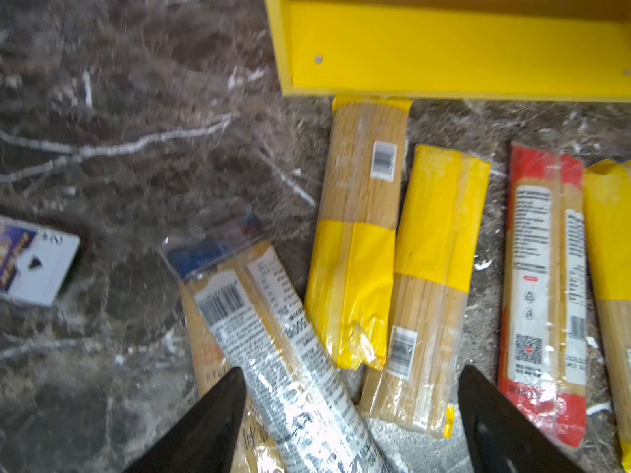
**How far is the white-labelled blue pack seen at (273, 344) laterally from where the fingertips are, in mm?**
Just about 59 millimeters to the left.

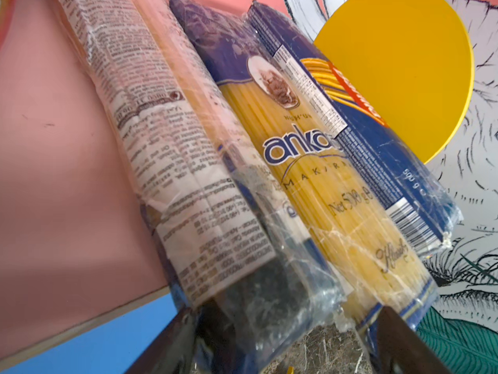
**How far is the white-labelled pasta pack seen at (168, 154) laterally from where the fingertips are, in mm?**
Just about 49 millimeters to the left.

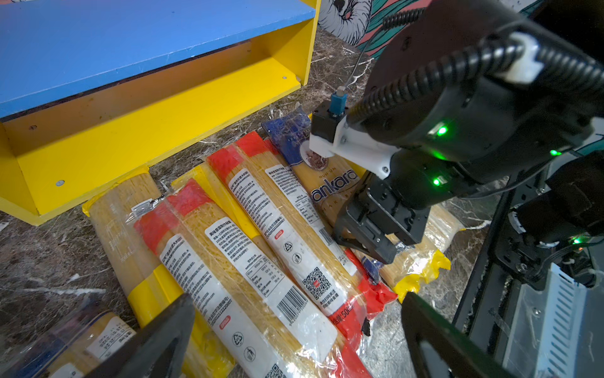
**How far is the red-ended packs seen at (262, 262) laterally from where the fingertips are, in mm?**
Just about 36 millimeters to the left.

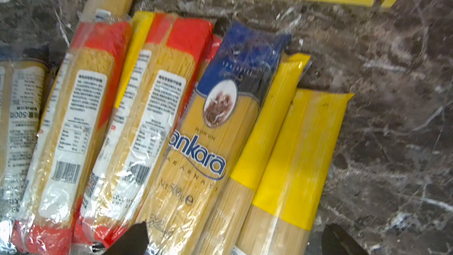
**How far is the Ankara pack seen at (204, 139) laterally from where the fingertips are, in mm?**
Just about 33 millimeters to the left.

